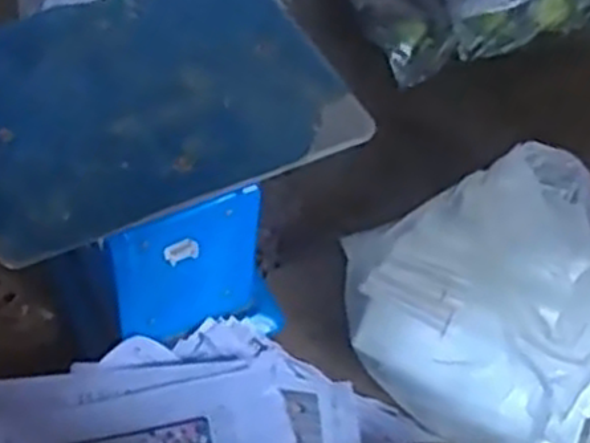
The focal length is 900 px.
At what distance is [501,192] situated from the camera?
91.7 centimetres

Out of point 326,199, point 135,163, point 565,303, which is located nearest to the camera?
point 135,163

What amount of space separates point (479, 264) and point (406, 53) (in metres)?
0.312

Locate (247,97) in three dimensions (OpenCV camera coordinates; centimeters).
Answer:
(-3.8, -9.9, 71.8)

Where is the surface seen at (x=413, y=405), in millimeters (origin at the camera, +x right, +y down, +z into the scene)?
(104, 165, 852)

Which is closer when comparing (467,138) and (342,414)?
(342,414)

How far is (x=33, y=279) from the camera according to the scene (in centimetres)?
91.5

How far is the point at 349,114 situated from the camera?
705mm

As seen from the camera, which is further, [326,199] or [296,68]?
[326,199]

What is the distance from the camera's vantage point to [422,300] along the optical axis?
2.884 feet

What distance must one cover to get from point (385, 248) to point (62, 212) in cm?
36.8

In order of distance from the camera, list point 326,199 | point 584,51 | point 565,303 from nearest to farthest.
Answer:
1. point 565,303
2. point 326,199
3. point 584,51

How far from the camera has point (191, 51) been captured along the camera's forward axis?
0.739 m

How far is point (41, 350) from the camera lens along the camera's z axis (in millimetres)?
880

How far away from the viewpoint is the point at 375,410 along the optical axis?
2.826 feet

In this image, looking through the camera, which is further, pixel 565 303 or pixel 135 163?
pixel 565 303

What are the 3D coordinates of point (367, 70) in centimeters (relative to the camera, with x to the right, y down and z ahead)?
(9.1, -19.3, 116.7)

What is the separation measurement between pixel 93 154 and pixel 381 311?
33.9 cm

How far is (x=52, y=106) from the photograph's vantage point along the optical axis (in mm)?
698

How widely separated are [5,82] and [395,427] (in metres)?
0.464

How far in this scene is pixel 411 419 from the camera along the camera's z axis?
0.858 m

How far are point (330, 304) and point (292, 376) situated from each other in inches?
4.58

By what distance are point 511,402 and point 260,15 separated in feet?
1.244
